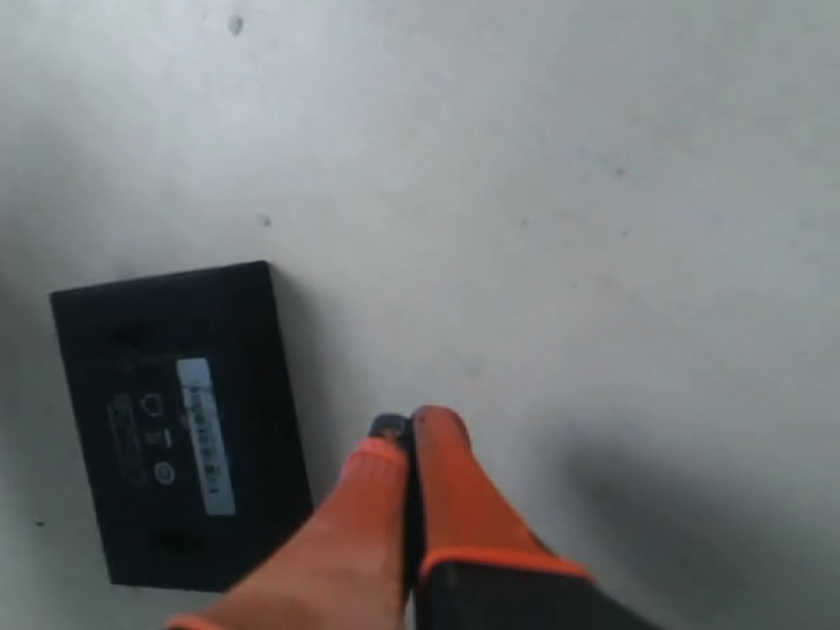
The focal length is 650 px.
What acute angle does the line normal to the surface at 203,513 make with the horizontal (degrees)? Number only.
89
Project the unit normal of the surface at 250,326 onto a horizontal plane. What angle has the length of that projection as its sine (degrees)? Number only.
88
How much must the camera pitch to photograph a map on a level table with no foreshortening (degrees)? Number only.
21
